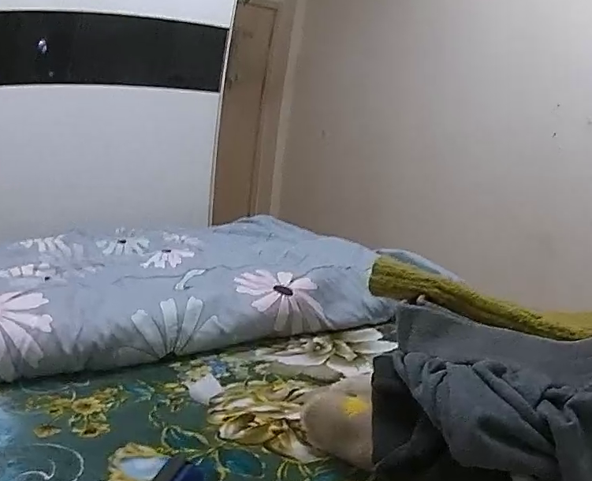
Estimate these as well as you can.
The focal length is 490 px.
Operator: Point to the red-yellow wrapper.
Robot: There isn't a red-yellow wrapper in this view.
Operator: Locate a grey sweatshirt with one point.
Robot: <519, 396>
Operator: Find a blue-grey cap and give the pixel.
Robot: I can't see the blue-grey cap here.
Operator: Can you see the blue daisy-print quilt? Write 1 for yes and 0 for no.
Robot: 1
